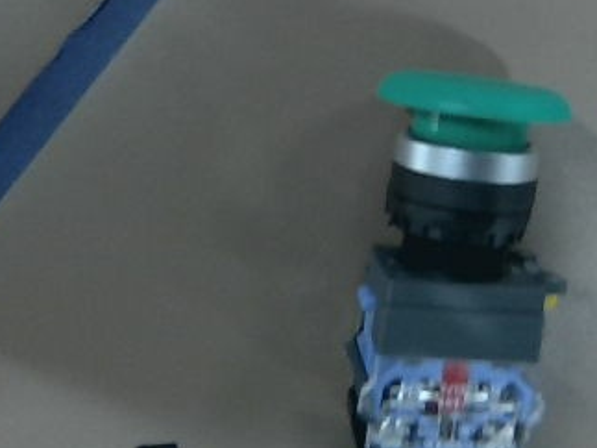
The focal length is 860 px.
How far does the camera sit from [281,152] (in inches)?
7.43

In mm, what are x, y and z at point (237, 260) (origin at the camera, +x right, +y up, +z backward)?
(-13, -8, -192)

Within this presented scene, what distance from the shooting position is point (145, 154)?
187mm

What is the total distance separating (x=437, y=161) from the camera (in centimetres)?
16.0

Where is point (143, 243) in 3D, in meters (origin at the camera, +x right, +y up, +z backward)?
(-0.033, -0.004, -0.190)

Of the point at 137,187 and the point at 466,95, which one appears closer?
the point at 466,95

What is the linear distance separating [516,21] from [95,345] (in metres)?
0.117

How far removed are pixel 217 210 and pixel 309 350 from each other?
3.8cm

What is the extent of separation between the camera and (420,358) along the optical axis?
0.544 ft

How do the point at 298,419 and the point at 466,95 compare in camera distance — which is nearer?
the point at 466,95

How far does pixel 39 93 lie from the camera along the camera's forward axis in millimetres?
183

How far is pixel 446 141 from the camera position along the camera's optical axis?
6.30 inches

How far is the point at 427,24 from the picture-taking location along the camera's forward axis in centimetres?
18.6

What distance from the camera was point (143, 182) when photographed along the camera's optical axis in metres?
0.188

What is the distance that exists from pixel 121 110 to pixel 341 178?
0.163 ft

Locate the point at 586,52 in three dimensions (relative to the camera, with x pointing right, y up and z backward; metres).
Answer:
(0.066, 0.039, -0.190)

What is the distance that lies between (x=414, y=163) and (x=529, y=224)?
0.154 feet

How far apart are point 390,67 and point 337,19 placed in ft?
0.052

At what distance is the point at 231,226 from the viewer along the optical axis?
19.1 cm
